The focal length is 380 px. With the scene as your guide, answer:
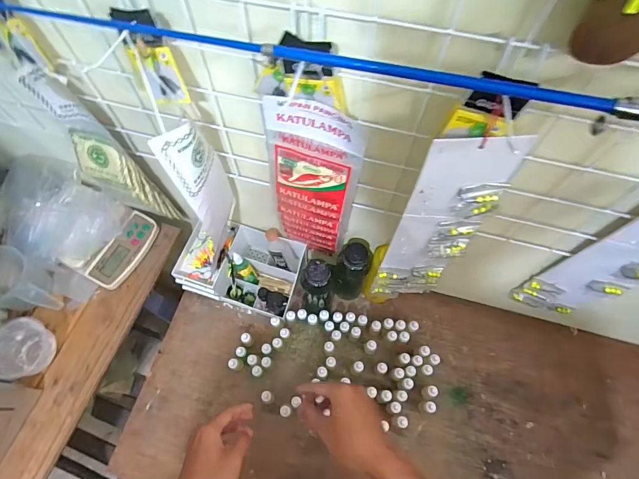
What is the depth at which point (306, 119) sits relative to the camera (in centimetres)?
41.0

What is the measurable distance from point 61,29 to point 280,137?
0.270 metres

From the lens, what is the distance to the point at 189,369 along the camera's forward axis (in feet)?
2.434

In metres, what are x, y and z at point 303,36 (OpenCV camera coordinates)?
(-0.015, -0.185, 0.340)

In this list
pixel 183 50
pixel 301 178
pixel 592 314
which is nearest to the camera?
pixel 183 50

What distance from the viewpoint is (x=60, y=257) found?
687 millimetres

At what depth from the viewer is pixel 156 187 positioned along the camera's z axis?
2.159ft

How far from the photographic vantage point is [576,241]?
1.700 feet

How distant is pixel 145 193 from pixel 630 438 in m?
0.964

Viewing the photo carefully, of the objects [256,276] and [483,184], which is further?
[256,276]

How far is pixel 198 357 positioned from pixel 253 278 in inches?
7.57

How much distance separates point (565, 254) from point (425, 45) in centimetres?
37.6

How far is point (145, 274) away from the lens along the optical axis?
73.1 cm

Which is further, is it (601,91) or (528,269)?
(528,269)

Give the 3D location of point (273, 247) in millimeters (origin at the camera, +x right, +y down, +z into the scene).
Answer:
(-92, 16, 739)

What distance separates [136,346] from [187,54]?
0.964 metres

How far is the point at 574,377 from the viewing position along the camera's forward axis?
2.421ft

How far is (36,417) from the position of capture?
623 mm

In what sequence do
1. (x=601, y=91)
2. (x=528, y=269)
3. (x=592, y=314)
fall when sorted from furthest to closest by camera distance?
(x=592, y=314) → (x=528, y=269) → (x=601, y=91)

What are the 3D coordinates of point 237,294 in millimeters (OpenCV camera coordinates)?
(-172, 116, 782)

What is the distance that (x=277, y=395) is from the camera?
72.5cm

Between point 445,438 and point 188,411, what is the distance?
479mm

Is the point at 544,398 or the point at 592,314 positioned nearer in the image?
the point at 544,398
